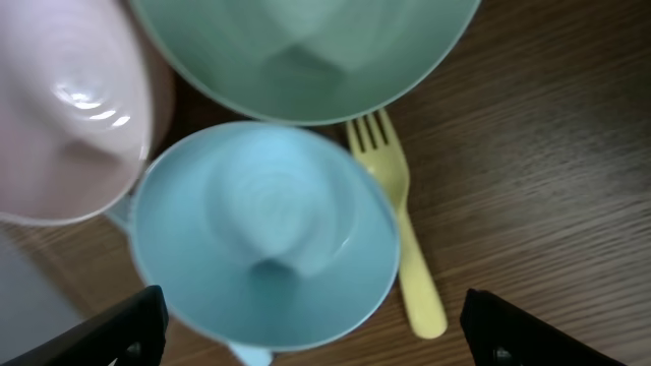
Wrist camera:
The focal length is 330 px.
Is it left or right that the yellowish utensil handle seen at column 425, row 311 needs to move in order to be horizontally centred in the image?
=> left
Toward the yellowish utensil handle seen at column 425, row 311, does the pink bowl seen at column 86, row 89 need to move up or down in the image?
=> down
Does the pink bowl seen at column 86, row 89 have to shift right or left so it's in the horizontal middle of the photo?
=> right
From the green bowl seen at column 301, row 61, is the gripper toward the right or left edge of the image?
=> right
